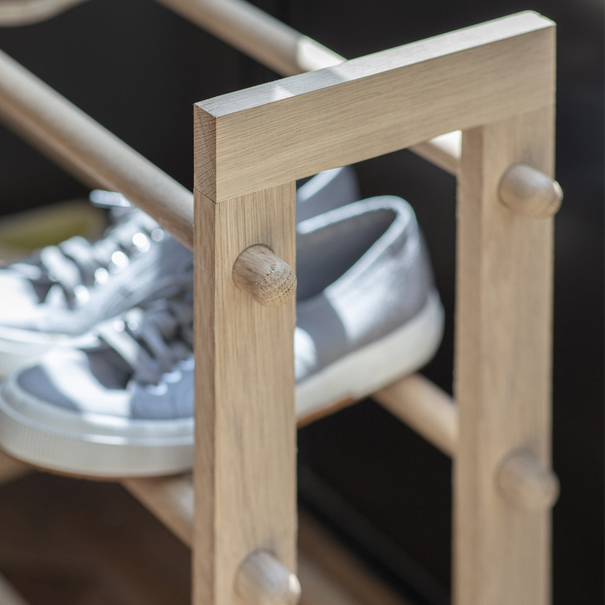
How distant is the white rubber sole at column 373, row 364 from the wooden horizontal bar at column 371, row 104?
19.6 centimeters

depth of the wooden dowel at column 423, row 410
83.5 centimeters

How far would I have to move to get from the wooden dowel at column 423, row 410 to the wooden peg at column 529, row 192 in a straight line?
17.4 centimeters

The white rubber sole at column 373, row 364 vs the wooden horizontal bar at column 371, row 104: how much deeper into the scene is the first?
14.9 centimeters

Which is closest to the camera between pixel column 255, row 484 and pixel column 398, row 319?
pixel column 255, row 484

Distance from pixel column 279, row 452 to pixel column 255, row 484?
2.0 centimeters

